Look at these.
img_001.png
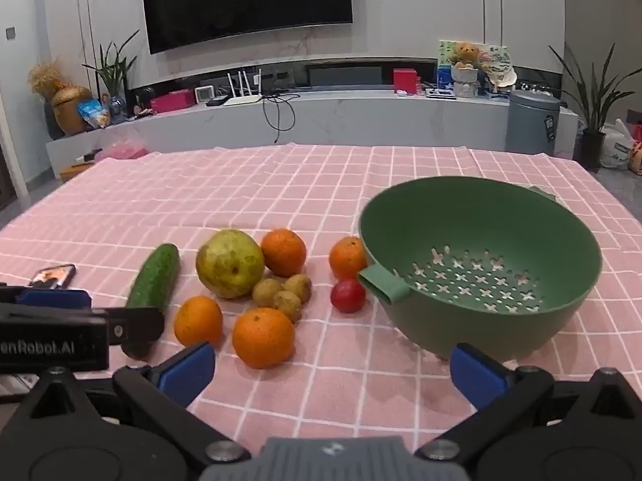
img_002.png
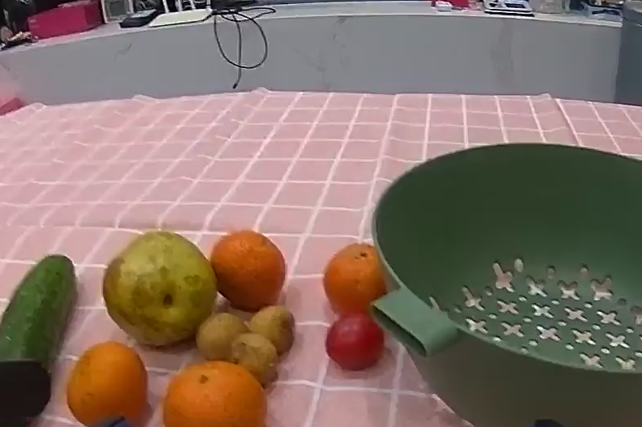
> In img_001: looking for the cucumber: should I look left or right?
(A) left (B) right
A
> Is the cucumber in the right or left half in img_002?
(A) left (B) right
A
